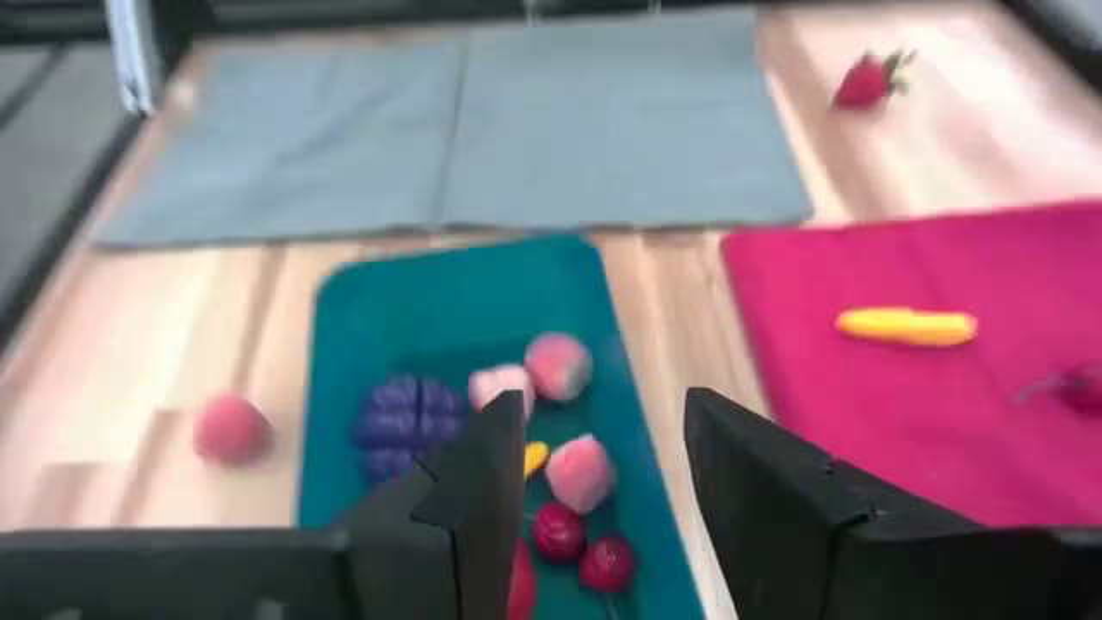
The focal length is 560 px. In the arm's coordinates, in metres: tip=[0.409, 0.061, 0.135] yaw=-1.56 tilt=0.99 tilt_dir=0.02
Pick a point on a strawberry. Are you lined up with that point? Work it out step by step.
Strawberry: pixel (870, 83)
Going straight down, the gripper lands at: (582, 567)
Error right in the picture ≈ 0.216 m
Error up in the picture ≈ 0.321 m
Picture right, in the arm's axes = (cos(yaw), sin(yaw)) = (cos(-1.56), sin(-1.56)) = (0.011, -1.000)
Picture up, in the arm's axes = (-sin(yaw), cos(yaw)) = (1.000, 0.011)
Move = error right · picture right + error up · picture up = 0.216 · (0.011, -1.000) + 0.321 · (1.000, 0.011) = (0.323, -0.212) m
Target = tip + move = (0.409, 0.061) + (0.323, -0.212) = (0.732, -0.151) m
Length of the move = √(0.323² + (-0.212)²) = 0.386 m
Lined up (within 0.02 m)? 0.386 ≥ 0.02, so no
